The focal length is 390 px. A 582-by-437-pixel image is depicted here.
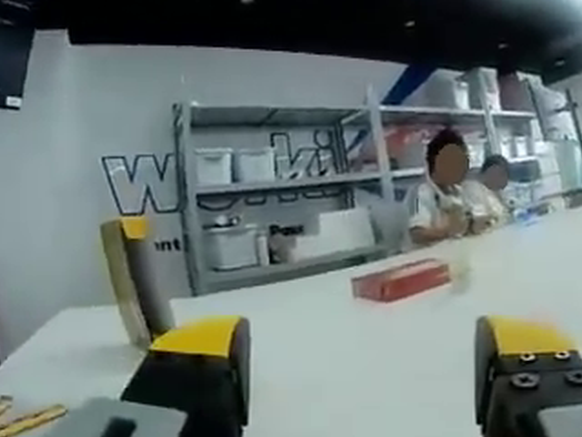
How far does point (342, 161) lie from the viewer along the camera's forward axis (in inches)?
137.69

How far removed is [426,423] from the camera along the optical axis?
306mm

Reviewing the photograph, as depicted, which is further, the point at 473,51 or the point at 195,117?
the point at 473,51

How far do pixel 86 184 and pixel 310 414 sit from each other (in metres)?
2.738

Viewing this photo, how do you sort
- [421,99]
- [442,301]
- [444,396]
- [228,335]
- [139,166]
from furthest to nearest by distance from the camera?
1. [421,99]
2. [139,166]
3. [442,301]
4. [444,396]
5. [228,335]

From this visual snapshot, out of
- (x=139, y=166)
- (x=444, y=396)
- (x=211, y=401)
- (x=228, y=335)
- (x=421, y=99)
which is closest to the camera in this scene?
(x=211, y=401)

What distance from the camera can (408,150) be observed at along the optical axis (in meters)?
3.454

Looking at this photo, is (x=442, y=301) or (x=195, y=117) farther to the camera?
(x=195, y=117)

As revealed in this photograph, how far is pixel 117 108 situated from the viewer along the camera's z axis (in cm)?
274.5

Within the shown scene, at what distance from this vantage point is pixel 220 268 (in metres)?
2.626

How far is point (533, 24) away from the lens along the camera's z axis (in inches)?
130.48

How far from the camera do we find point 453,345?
48.2 cm

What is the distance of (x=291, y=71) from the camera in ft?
11.244

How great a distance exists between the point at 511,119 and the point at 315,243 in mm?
2928

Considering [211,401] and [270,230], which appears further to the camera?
[270,230]

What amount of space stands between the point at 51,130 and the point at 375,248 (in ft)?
8.574

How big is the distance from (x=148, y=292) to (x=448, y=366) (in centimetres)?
46.0

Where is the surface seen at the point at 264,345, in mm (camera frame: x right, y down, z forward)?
(-55, 231, 682)

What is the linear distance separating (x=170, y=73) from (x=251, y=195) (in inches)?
47.83

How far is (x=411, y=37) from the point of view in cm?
356.7

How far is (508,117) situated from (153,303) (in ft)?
14.337

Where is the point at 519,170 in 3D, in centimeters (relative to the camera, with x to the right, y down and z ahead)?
(270.5, -50.5, 401.2)

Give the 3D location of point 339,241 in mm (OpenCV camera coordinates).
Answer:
(352, 170, 2859)
